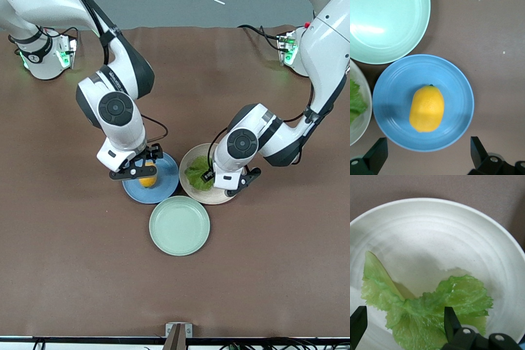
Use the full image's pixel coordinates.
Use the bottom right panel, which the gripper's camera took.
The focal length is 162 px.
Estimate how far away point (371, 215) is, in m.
0.142
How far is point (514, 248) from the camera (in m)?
0.140
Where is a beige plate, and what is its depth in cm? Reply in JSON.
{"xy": [418, 238], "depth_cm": 16.8}
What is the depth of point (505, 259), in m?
0.153
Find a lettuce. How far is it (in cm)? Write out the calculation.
Location: (435, 318)
Opposite edges: (361, 295), (485, 326)
Apparent span = √((485 − 361)² + (326 − 295)²) = 128 px
True span ≈ 14.2 cm
Depth = focal length × true span ÷ apparent span = 162 × 14.2 ÷ 128 = 18.0 cm
